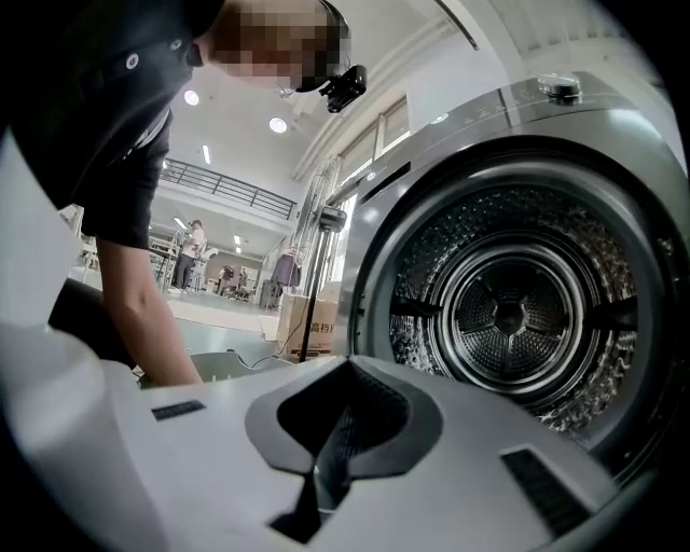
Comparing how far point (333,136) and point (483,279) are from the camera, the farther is point (333,136).
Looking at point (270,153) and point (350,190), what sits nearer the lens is point (350,190).
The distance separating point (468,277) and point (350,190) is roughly 2.73 m.
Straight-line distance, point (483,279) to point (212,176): 6.08 m.
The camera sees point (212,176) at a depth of 3.48 m.
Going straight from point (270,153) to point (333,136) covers 1.99 m.
